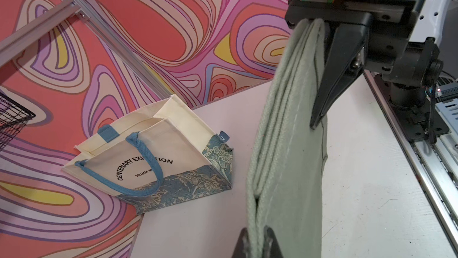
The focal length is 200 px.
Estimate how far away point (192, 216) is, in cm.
53.0
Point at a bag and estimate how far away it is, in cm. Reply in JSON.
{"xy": [157, 160], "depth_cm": 46.3}
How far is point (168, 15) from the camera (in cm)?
62.9
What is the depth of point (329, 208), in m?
0.401
